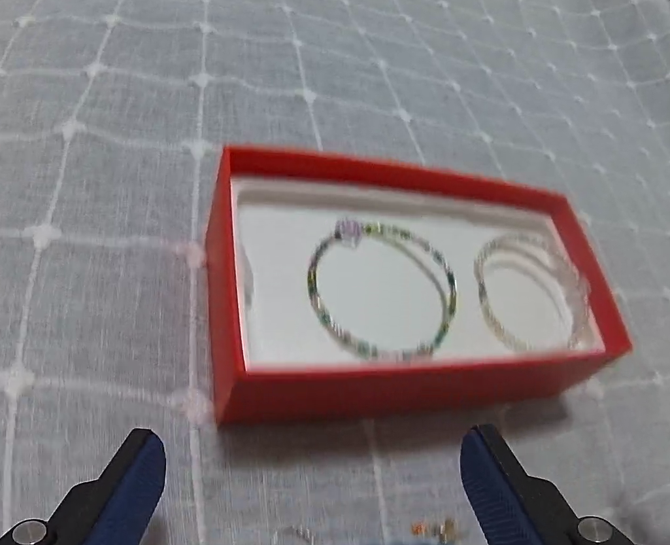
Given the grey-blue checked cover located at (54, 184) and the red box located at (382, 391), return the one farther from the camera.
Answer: The grey-blue checked cover.
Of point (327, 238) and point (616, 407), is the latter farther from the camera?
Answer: Yep.
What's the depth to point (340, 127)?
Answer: 29.9 cm.
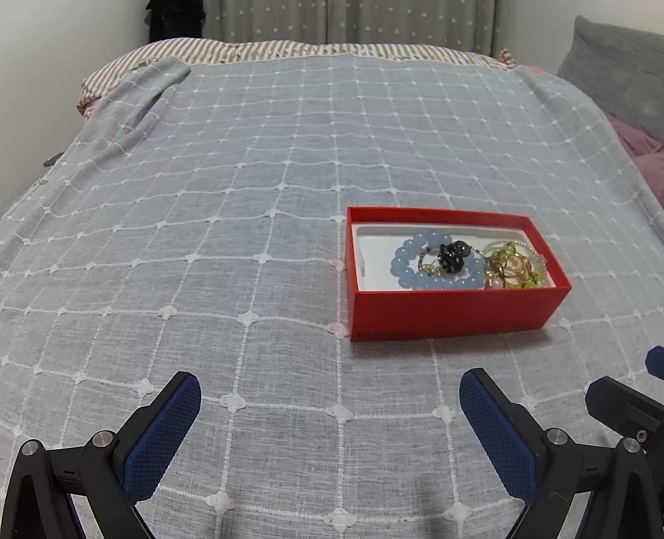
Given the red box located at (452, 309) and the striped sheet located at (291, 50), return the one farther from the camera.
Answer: The striped sheet.
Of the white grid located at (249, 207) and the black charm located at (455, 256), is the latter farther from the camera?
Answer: Nope.
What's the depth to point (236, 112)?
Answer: 64.3 cm.
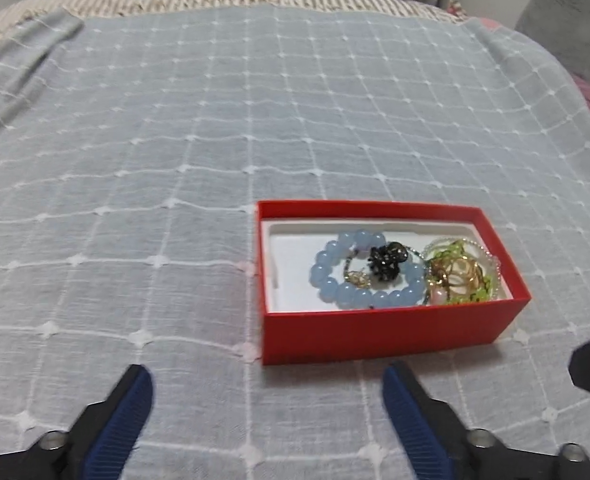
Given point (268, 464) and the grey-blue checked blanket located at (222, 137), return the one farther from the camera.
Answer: The grey-blue checked blanket located at (222, 137).
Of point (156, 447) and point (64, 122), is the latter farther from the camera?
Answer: Yep.
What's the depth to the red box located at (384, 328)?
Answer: 19.1 cm.
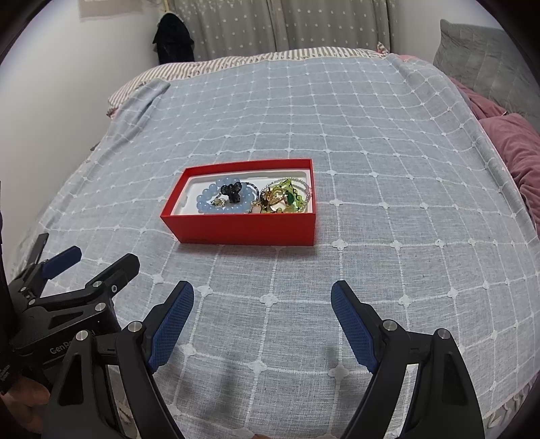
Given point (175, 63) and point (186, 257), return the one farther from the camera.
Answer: Point (175, 63).
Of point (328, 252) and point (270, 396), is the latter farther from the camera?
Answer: Nope.
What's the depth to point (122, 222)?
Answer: 31.9 cm.
